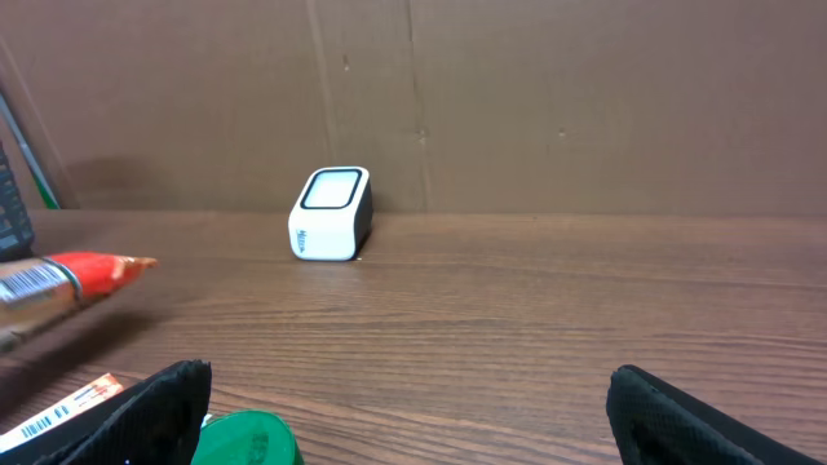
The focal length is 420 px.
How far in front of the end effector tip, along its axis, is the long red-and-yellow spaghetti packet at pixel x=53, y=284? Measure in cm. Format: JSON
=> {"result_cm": 22.3}
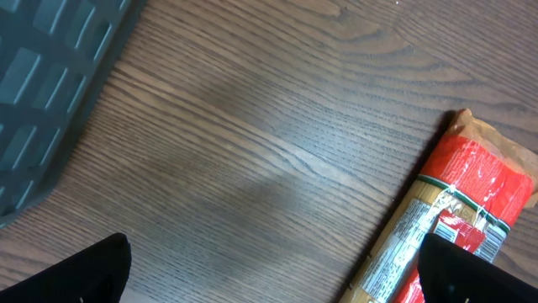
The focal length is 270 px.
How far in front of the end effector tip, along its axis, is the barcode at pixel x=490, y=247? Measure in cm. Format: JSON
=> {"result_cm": 8.4}
